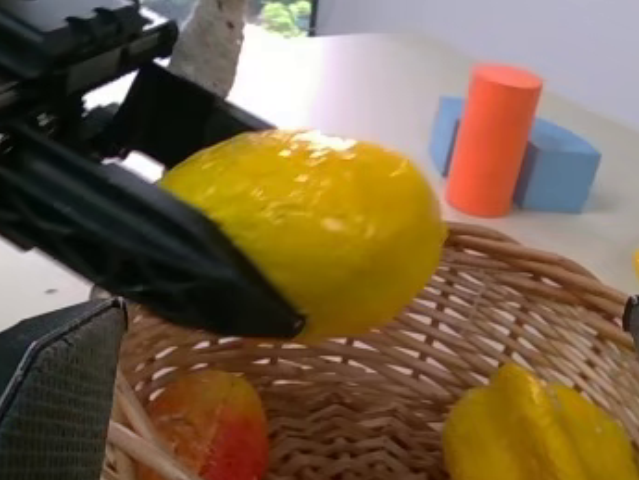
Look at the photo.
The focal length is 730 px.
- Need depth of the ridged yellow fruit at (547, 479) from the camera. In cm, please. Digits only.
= 22.3
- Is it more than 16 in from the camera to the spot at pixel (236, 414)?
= no
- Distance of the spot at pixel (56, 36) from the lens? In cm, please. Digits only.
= 14.8
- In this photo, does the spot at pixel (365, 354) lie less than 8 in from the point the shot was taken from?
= no
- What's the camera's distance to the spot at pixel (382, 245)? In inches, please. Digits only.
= 5.8
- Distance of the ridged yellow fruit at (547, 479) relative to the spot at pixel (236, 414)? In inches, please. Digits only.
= 3.9
